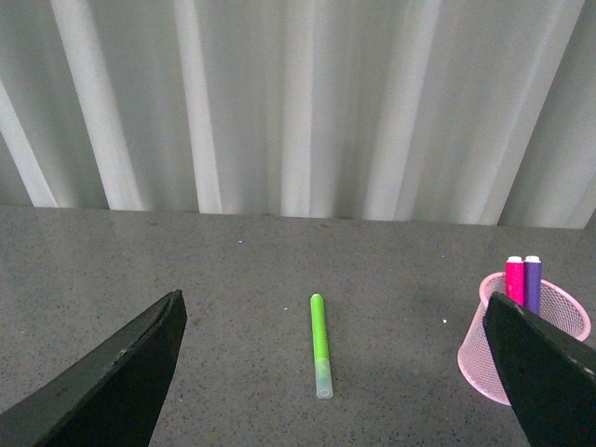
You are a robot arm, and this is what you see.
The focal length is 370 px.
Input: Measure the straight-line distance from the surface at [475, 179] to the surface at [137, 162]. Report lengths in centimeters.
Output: 56.7 centimeters
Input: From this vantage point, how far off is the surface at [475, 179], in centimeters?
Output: 62.0 centimeters
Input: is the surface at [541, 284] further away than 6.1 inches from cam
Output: yes
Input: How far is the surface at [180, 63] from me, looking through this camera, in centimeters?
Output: 53.9 centimeters
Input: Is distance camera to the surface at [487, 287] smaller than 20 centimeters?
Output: no
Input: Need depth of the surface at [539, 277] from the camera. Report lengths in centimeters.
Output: 34.8 centimeters
